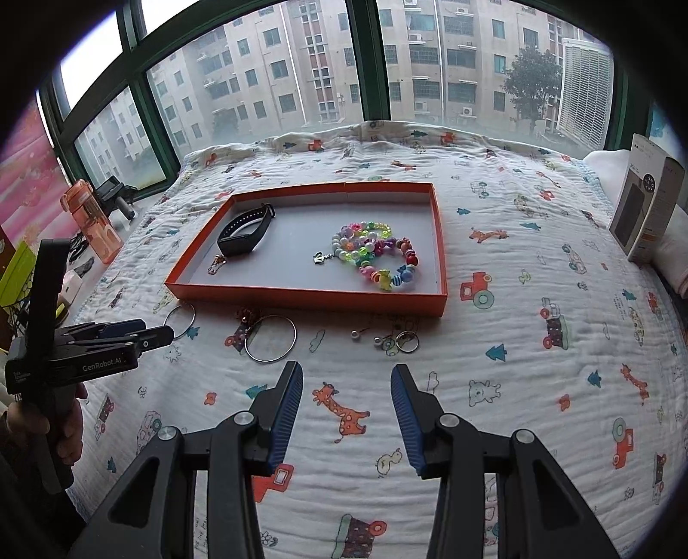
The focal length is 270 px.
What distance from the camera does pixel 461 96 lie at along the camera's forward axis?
392mm

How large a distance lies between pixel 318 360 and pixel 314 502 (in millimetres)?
112

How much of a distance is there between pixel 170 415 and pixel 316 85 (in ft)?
2.043

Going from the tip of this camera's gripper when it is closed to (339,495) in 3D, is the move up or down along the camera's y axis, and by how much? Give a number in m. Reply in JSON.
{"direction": "down", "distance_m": 0.092}

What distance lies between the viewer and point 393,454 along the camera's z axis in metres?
0.152

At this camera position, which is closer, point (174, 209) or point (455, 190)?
point (455, 190)

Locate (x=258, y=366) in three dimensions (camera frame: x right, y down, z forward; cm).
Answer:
(-7.4, 5.8, 21.0)

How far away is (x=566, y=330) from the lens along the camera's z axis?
18.0 centimetres

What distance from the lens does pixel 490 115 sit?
405 mm

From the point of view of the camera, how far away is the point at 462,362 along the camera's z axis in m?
0.186

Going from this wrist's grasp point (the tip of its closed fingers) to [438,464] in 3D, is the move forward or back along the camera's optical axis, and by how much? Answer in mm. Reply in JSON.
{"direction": "back", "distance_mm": 67}

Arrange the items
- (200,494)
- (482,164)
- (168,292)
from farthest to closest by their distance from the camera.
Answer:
1. (482,164)
2. (168,292)
3. (200,494)

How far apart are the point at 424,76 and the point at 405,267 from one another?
456mm

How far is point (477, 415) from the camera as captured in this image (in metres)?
0.158

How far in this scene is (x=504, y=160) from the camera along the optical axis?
0.385 m

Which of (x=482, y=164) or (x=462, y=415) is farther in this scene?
(x=482, y=164)

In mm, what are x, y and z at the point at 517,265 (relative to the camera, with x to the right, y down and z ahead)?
(184, -34, 239)

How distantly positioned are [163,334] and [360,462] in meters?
0.205

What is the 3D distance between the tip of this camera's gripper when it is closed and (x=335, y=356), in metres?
0.080

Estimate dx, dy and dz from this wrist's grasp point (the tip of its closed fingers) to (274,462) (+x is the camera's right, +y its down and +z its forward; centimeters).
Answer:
(-2.3, 1.3, -6.3)

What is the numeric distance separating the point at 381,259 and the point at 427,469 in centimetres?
22.4

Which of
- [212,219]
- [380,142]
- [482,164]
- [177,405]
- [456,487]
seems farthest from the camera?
[380,142]

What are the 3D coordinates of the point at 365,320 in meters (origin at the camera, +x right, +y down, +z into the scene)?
(0.017, 0.019, 0.226)

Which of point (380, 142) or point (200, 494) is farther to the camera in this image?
point (380, 142)

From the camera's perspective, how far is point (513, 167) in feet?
1.211

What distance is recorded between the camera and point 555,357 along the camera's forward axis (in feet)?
0.553

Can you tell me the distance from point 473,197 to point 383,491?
0.365 metres
